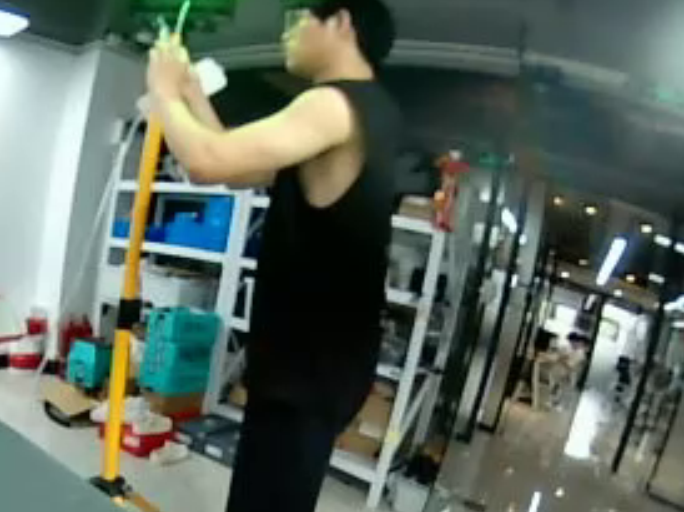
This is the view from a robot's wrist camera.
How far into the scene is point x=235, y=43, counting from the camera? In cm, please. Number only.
367.1
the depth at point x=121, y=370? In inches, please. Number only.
46.6
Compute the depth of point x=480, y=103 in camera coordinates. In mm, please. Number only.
3396
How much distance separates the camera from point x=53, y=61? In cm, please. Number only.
339.5
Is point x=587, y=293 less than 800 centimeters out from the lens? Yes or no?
yes
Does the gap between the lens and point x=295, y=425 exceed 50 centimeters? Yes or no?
yes
